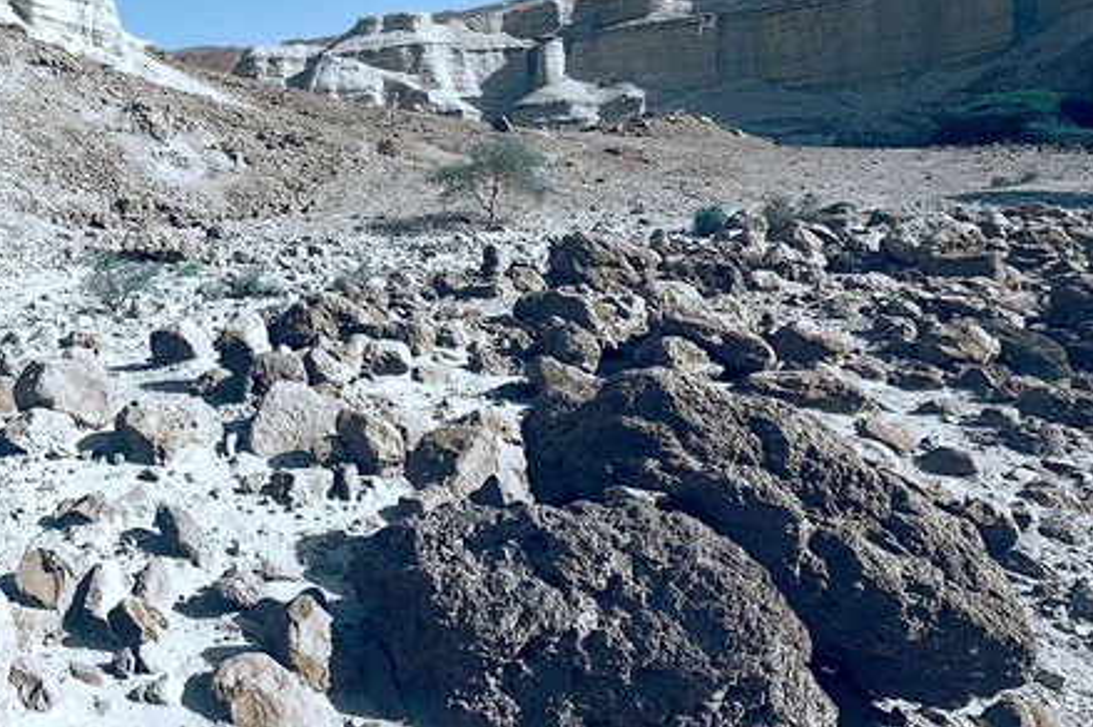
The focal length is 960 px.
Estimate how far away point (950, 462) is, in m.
5.16
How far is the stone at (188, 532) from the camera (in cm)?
364.0
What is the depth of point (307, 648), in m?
3.02
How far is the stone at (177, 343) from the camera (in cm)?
594.9
